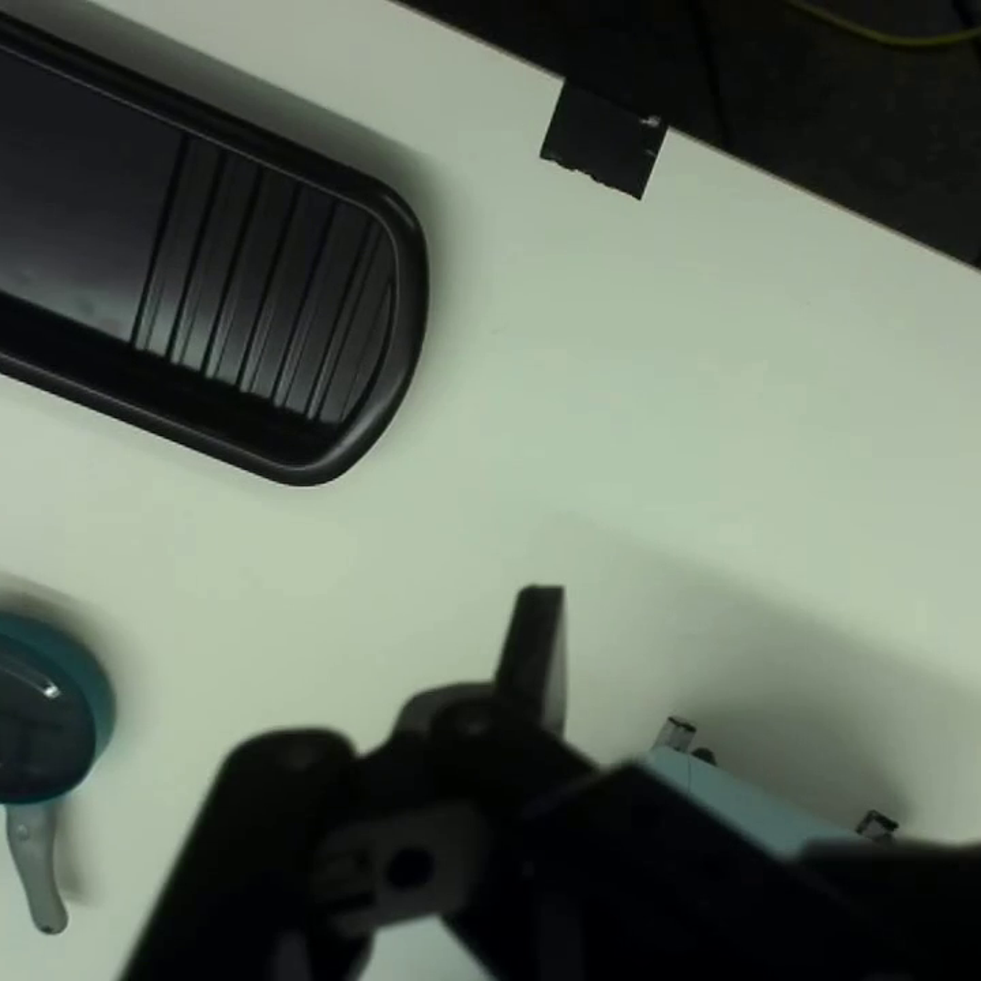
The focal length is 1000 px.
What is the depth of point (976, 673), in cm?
54.4
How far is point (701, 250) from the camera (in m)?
0.464
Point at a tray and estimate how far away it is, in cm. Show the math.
Pixel: (108, 243)
Opposite edges: (59, 394), (190, 100)
Size in the image = √((190 − 59)² + (394 − 100)²) = 322 px
Actual size ≈ 15.1 cm
Depth = focal length × actual size ÷ size in the image = 1000 × 15.1 ÷ 322 = 46.9 cm
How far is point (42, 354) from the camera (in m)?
0.470
